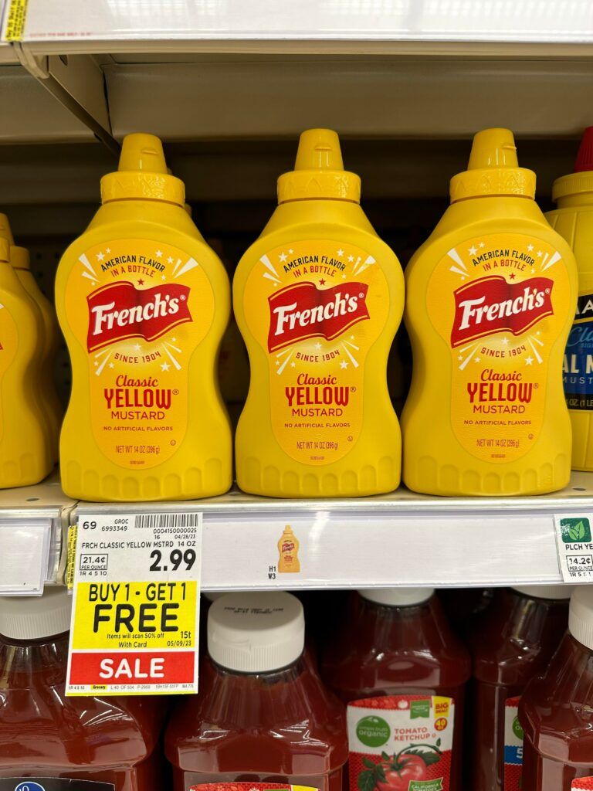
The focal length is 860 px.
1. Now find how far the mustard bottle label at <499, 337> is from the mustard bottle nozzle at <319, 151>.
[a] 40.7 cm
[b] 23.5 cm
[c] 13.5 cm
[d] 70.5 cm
c
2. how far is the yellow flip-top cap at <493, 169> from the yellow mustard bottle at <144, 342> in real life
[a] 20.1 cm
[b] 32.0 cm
a
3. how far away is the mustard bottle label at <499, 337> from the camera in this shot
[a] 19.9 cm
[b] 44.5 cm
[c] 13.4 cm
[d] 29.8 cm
b
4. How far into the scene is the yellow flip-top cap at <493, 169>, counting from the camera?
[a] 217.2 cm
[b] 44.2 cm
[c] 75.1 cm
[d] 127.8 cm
b
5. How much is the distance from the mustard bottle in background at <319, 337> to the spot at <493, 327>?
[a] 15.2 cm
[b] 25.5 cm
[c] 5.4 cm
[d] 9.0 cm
d
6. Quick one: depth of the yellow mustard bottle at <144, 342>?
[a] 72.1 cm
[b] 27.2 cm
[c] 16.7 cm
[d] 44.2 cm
d
